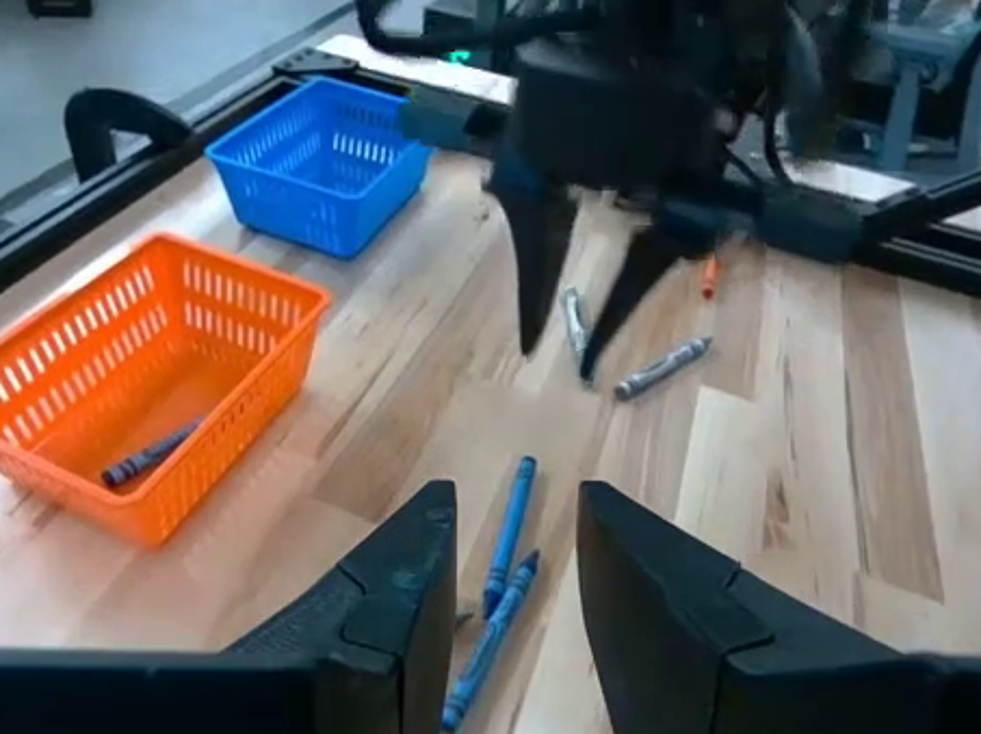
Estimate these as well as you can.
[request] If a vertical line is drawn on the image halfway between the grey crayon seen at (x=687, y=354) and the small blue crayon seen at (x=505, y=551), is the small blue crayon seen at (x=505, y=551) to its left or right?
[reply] left
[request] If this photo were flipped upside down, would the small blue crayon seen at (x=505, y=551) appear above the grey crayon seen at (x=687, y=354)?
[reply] yes
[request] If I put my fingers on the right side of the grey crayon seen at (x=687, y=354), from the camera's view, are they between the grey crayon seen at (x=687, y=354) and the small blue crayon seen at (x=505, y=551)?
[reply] no
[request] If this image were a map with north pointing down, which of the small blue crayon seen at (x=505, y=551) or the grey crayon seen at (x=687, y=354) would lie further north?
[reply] the small blue crayon
